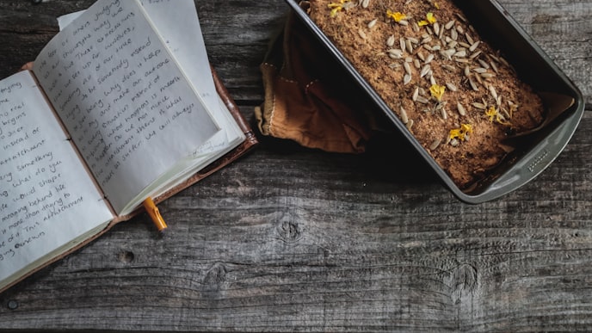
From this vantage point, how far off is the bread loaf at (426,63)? approx. 95.5 centimetres
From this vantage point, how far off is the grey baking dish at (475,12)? approx. 98.1 centimetres
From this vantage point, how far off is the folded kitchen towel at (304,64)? approx. 100.8 centimetres
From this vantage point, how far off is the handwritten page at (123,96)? approx. 96.3 centimetres
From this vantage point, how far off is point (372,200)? approx. 100.6 centimetres
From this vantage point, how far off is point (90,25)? approx. 97.4 centimetres
